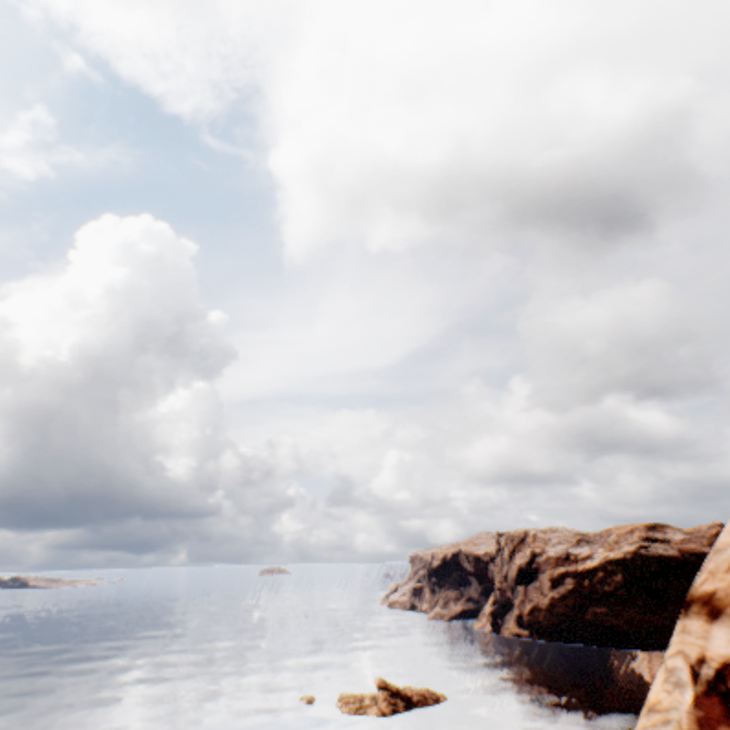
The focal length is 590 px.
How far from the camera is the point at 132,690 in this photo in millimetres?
61355

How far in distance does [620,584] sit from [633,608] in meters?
2.99

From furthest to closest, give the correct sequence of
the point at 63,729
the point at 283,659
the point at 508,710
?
the point at 283,659, the point at 508,710, the point at 63,729

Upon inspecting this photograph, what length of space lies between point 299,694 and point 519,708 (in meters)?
20.9

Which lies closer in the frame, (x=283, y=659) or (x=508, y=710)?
(x=508, y=710)

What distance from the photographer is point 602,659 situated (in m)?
76.2

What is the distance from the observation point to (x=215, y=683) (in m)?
64.6

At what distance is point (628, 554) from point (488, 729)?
3861cm

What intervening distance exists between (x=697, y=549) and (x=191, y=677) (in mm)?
61571

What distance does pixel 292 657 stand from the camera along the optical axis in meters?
78.5

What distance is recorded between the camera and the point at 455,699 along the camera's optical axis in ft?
190

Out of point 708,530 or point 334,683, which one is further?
point 708,530

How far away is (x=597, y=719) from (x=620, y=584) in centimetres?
3250

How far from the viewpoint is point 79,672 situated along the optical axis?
7050 cm

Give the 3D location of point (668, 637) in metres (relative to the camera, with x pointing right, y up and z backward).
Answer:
(37.08, -34.01, -79.73)

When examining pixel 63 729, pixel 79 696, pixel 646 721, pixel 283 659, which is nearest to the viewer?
pixel 646 721

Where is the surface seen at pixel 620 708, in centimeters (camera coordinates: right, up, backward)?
(2138, -2954, -5458)

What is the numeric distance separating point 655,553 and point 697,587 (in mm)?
44361

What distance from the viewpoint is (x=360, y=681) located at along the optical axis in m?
65.2

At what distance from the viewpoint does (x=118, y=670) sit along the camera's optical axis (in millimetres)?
71449

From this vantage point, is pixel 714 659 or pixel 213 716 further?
pixel 213 716

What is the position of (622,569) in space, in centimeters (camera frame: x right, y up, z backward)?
(3215, -2614, -8067)

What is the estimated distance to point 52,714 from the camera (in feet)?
172
